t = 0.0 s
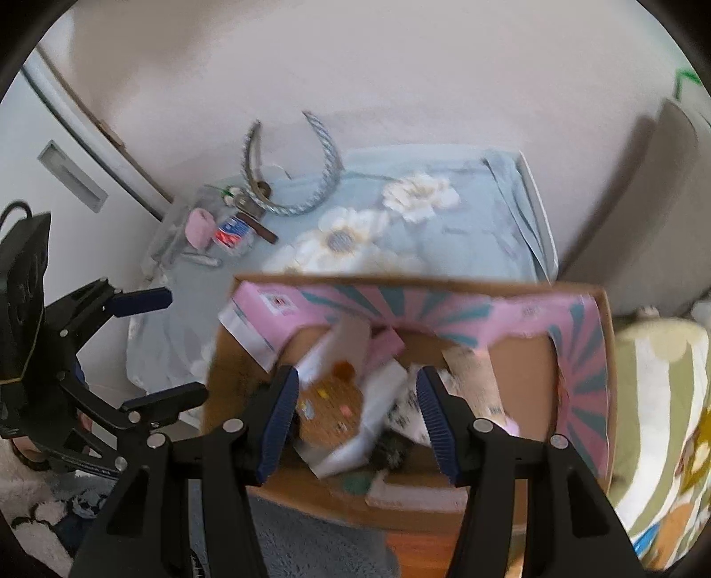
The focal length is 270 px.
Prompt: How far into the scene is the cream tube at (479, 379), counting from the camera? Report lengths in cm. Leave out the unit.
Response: 19.9

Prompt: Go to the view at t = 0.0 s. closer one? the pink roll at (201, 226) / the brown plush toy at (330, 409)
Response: brown plush toy

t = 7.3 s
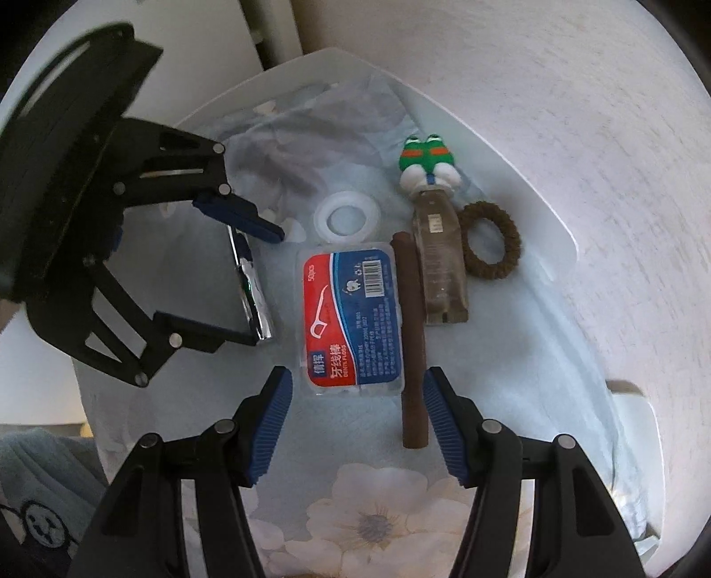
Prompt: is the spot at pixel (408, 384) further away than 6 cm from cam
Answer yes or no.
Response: Yes

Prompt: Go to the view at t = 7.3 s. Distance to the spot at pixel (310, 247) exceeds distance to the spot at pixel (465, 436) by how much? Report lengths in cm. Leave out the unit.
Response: 6.7

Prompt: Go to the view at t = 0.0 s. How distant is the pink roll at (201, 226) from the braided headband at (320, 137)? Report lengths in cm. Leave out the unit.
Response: 23.6

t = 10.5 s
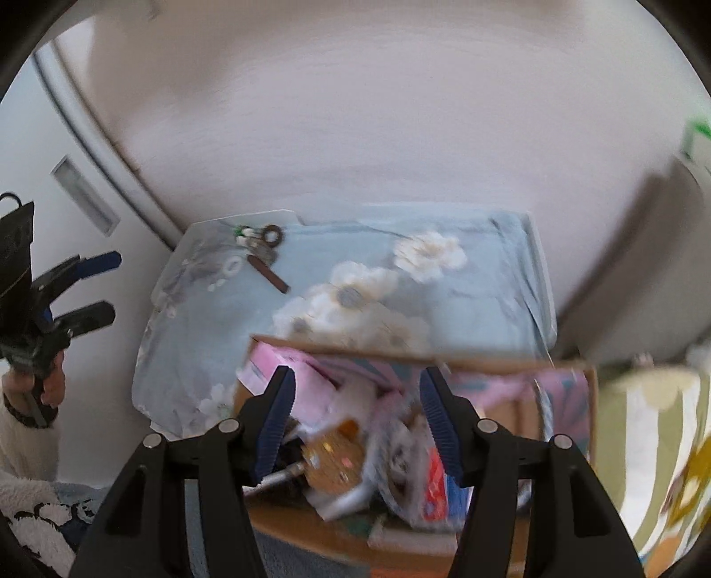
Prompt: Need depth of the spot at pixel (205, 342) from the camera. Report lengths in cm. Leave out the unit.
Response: 38.0

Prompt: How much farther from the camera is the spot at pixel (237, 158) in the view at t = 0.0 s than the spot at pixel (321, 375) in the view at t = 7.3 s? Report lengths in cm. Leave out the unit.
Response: 28.7

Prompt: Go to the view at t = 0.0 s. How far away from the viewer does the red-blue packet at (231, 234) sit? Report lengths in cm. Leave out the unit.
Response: 36.9

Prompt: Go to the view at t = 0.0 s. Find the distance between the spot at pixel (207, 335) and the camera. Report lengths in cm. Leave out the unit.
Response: 34.0

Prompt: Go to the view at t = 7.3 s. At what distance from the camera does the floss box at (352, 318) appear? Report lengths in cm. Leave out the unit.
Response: 10.3

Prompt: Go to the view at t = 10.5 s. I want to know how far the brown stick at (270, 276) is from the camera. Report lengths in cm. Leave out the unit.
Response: 39.8

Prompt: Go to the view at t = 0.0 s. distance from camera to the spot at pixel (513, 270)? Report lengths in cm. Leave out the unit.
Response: 26.4

